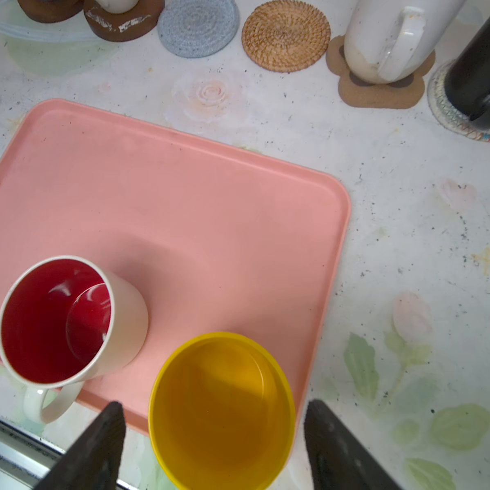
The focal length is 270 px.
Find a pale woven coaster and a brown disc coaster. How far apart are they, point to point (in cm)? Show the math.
Pale woven coaster: at (286, 33), depth ≈ 33.8 cm
Brown disc coaster: at (120, 27), depth ≈ 35.3 cm
Difference across the image ≈ 21.0 cm
Depth difference = 35.3 − 33.8 = 1.5 cm
Distance = √(difference across the image² + depth difference²) = √(21.0² + 1.5²) = 21.1 cm
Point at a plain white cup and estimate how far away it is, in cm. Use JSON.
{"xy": [373, 45], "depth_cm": 26.5}
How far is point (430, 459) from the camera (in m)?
0.22
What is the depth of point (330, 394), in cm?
24.0
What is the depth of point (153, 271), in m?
0.28
